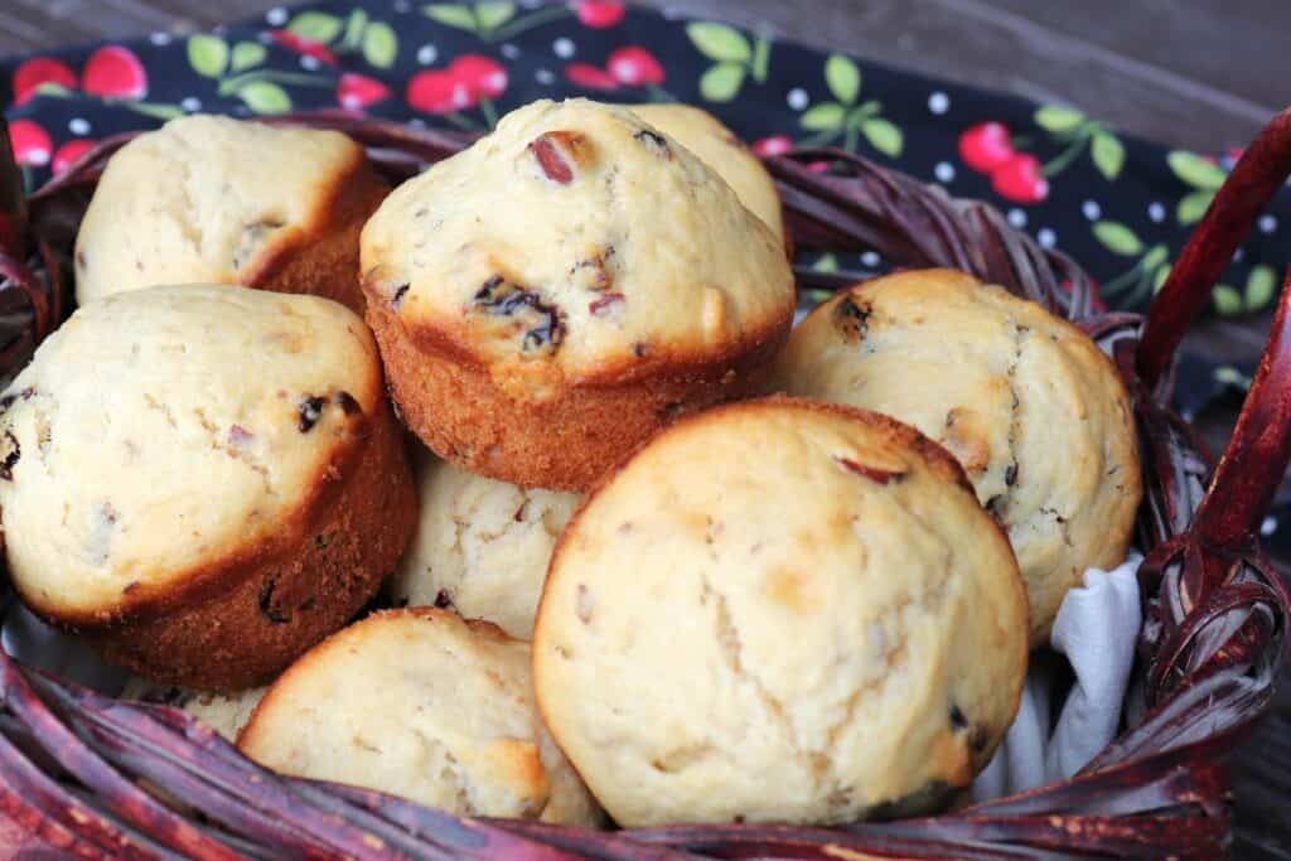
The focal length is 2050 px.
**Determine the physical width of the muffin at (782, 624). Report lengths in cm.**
About 7.2 cm, judging by the image.

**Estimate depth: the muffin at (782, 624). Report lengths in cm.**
29.2 cm, roughly.

